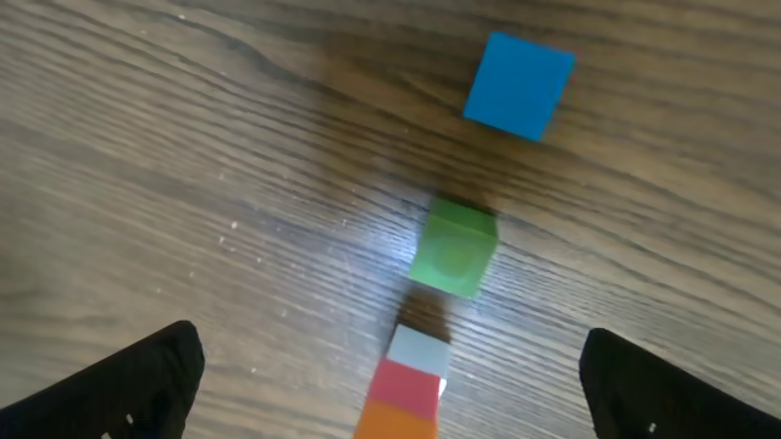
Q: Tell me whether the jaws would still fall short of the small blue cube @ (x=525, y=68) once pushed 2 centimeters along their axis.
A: yes
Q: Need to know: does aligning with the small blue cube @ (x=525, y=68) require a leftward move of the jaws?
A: no
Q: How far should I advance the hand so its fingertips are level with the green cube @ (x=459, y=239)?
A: 46 millimeters
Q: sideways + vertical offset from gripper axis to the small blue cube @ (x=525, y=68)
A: right by 40 millimeters; up by 58 millimeters
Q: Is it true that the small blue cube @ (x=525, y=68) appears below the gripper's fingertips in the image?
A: no
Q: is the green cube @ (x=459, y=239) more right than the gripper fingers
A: yes
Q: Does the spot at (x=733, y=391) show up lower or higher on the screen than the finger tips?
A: lower
